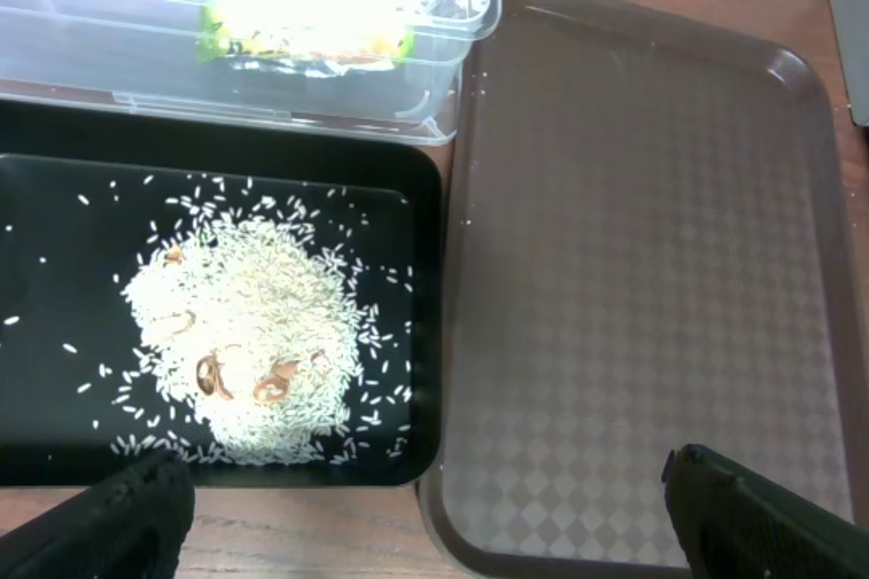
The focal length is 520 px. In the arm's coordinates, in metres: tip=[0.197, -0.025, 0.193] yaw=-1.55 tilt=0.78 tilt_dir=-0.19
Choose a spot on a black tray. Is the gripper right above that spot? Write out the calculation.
Black tray: at (26, 155)
Going straight down, the gripper lands at: (347, 460)
Offset right in the picture ≈ -0.192 m
Offset up in the picture ≈ 0.164 m
Picture right, in the arm's axes = (cos(yaw), sin(yaw)) = (cos(-1.55), sin(-1.55)) = (0.021, -1.000)
Picture up, in the arm's axes = (-sin(yaw), cos(yaw)) = (1.000, 0.021)
Move = offset right × picture right + offset up × picture up = -0.192 × (0.021, -1.000) + 0.164 × (1.000, 0.021) = (0.160, 0.195) m
Goal = tip + move = (0.197, -0.025) + (0.160, 0.195) = (0.357, 0.170) m
Distance to move = √(0.160² + 0.195²) = 0.252 m
Lined up (within 0.02 m)? 0.252 ≥ 0.02, so no
